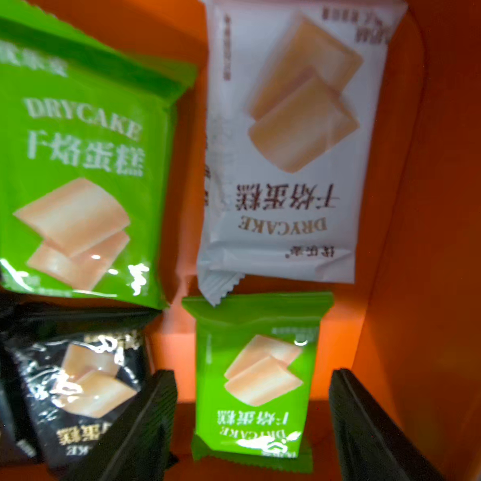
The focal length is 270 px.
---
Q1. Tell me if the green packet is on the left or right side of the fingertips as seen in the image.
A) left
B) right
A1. A

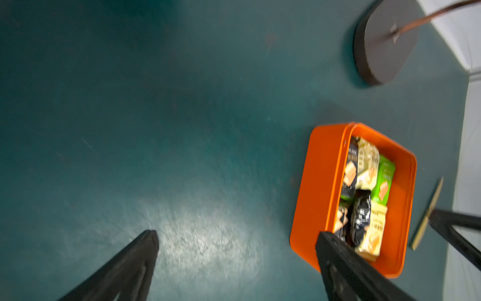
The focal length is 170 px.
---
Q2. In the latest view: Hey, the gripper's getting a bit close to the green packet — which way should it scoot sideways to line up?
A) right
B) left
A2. A

